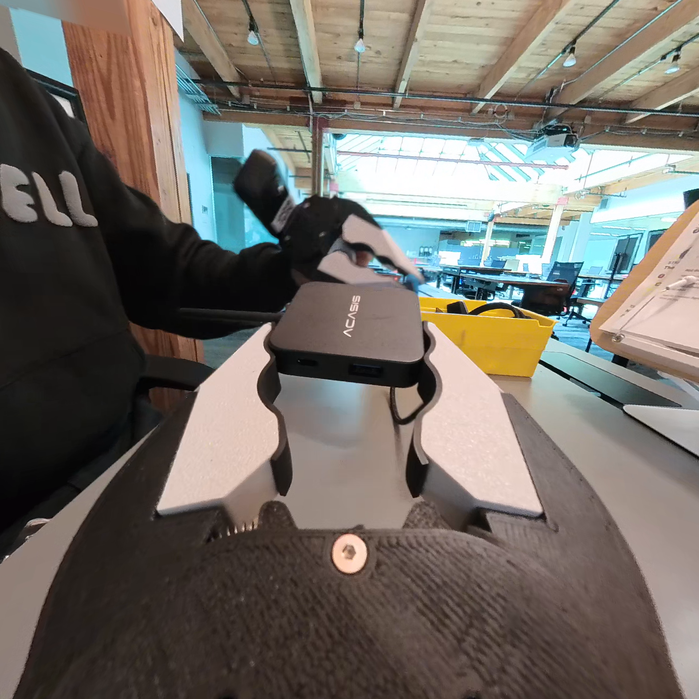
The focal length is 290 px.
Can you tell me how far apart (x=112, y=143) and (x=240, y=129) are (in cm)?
522.3

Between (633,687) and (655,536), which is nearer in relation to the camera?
(633,687)

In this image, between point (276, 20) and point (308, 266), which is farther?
point (276, 20)

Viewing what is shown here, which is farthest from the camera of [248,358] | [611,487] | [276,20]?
[276,20]

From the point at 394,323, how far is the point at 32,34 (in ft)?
13.317

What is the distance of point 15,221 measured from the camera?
0.827 feet

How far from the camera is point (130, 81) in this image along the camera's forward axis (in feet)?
2.311

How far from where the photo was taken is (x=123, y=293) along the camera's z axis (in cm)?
41.4

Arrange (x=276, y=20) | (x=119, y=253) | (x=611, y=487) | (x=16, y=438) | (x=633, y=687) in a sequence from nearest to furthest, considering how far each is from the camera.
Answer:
(x=633, y=687), (x=16, y=438), (x=611, y=487), (x=119, y=253), (x=276, y=20)

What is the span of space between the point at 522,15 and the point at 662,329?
15.607ft

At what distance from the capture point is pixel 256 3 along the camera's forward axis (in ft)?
10.427

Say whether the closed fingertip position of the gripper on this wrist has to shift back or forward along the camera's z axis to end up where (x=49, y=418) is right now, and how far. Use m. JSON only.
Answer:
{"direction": "forward", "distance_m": 0.110}

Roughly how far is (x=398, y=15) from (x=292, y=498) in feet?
15.866

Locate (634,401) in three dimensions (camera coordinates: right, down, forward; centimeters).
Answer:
(42.6, 7.7, 43.9)

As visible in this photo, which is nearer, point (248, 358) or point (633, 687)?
point (633, 687)

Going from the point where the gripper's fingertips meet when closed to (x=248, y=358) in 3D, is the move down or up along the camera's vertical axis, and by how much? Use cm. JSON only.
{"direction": "down", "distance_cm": 1.8}

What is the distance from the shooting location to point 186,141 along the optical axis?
4.268 metres

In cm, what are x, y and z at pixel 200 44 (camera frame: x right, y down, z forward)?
(-172.9, -355.0, 341.0)

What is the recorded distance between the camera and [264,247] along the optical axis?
0.410 meters

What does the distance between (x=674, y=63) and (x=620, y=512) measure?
6010 millimetres

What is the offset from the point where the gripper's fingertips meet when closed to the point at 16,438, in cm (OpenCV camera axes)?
(-26.9, 8.7, 8.4)

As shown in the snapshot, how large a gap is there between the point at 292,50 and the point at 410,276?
5331 mm

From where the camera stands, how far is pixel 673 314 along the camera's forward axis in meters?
0.324

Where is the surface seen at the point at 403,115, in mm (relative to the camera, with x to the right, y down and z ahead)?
(851, -3701, 4647)

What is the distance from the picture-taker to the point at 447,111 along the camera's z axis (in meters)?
4.753

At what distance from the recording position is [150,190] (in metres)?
0.779

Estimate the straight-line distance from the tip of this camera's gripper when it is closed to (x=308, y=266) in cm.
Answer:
17.8
